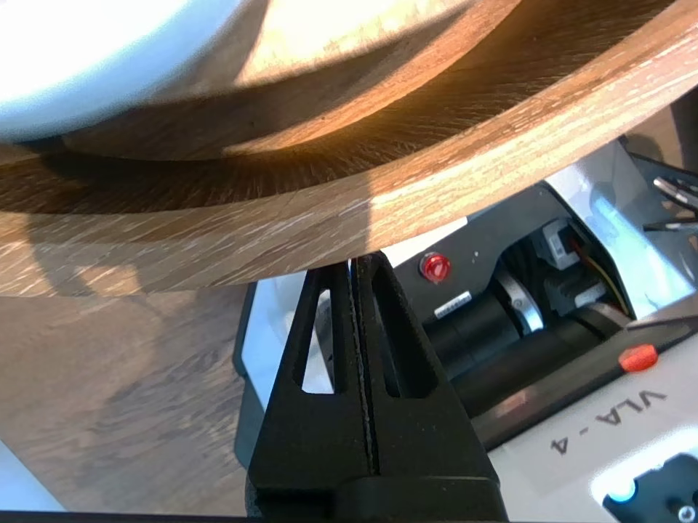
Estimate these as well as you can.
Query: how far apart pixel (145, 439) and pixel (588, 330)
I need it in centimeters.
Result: 75.1 cm
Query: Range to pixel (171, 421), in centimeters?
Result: 81.5 cm
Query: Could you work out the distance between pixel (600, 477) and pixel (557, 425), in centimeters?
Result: 4.6 cm
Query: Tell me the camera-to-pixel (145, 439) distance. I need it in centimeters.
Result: 81.5 cm
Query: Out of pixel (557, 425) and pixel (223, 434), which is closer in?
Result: Pixel (557, 425)
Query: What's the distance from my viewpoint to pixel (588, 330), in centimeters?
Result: 38.8 cm
